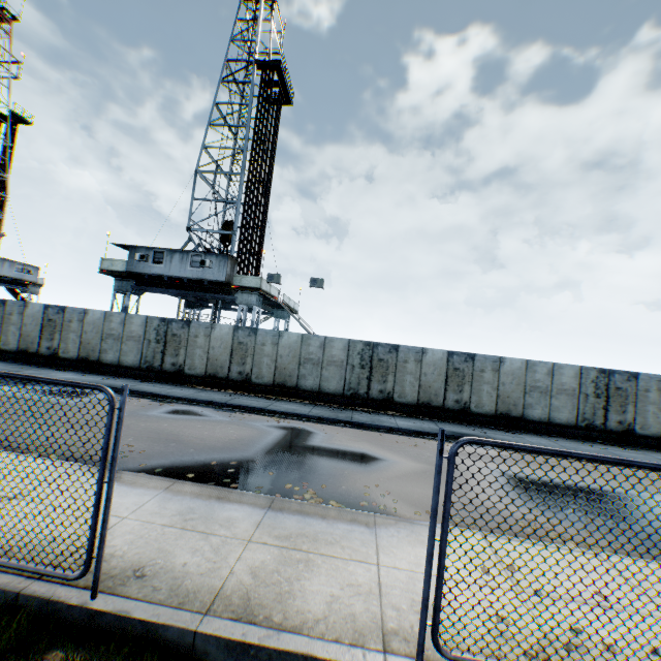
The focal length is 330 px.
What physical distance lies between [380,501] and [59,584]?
5.29 metres

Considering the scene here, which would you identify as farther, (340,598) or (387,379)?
(387,379)

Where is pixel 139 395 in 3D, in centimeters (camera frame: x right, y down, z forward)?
(-834, 283, 1447)

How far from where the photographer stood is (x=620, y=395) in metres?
15.4

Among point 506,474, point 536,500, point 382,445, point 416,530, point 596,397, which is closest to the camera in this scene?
point 416,530

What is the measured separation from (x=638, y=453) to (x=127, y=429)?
19393mm

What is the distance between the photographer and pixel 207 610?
345 cm

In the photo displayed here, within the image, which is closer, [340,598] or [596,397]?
[340,598]

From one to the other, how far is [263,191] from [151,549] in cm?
3178

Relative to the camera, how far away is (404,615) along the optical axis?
3711 mm

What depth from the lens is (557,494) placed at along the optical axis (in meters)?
8.58

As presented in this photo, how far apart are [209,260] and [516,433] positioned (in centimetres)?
1963

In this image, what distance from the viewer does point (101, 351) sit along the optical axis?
18.0 m

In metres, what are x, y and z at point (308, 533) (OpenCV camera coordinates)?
(-0.34, 3.13, 5.09)

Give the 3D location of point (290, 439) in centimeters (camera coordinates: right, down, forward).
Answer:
(-128, 350, 1062)

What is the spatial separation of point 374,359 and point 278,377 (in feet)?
16.4

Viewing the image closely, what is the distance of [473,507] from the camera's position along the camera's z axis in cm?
718

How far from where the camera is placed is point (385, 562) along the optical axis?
4609 mm

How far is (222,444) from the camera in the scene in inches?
368

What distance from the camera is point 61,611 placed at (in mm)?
3355

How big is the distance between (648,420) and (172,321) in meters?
23.7

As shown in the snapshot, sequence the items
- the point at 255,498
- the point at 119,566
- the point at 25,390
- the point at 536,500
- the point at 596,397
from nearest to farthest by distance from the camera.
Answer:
the point at 119,566, the point at 255,498, the point at 536,500, the point at 25,390, the point at 596,397

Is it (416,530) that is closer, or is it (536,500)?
(416,530)
